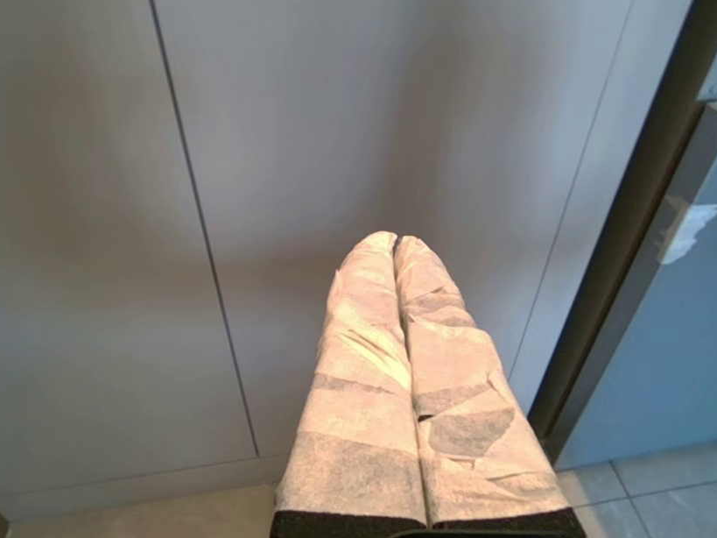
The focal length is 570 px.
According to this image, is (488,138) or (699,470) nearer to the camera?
(488,138)

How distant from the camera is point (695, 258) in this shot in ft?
2.485

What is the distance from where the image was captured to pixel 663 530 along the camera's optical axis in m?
1.105

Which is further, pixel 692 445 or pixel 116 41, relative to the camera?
pixel 692 445

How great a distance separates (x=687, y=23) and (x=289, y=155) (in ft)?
1.487

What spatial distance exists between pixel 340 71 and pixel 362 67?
23 mm

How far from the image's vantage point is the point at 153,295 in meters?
0.722

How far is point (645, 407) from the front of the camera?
3.398ft

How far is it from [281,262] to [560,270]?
413 mm

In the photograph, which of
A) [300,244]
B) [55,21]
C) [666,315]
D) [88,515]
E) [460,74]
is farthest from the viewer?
[88,515]

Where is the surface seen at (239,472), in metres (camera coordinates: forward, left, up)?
(1.093, 0.232, -0.392)

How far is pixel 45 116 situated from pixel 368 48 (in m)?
0.311

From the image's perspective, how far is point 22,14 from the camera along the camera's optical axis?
1.547 ft

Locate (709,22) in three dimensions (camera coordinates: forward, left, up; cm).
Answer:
(62.2, -36.7, 25.8)

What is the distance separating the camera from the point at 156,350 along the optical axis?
797 millimetres

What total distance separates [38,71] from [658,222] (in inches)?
28.16

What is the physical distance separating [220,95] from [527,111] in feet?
1.087

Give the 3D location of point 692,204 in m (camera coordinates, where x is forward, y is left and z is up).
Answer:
(0.683, -0.386, 0.075)

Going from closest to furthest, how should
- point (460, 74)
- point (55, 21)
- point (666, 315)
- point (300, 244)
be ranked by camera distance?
1. point (55, 21)
2. point (460, 74)
3. point (300, 244)
4. point (666, 315)

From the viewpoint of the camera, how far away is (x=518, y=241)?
0.789m

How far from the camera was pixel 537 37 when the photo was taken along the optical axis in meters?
0.585

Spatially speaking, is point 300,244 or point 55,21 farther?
point 300,244

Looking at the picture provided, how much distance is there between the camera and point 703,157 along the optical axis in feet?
2.165
